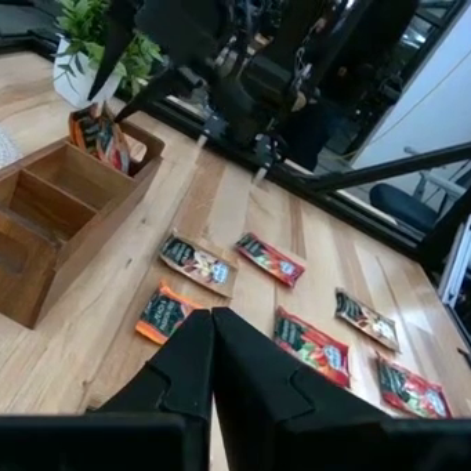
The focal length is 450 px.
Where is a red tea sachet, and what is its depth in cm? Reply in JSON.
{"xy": [300, 339], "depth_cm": 39.4}
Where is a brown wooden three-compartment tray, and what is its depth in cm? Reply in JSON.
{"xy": [24, 225], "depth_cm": 24.2}
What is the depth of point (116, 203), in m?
0.342
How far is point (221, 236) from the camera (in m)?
0.495
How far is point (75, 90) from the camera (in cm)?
59.3
